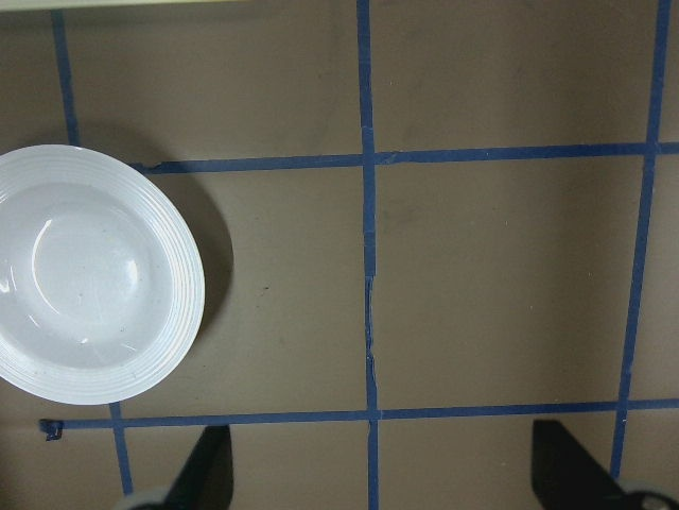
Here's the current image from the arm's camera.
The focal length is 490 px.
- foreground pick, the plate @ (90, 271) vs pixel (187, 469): Pixel (187, 469).
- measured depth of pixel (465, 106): 40.3 centimeters.
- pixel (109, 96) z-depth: 40.0 centimeters.
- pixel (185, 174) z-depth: 41.5 centimeters.
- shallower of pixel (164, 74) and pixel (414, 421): Pixel (164, 74).
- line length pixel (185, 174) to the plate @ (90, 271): 12.1 centimeters.
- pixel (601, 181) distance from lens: 41.8 centimeters.
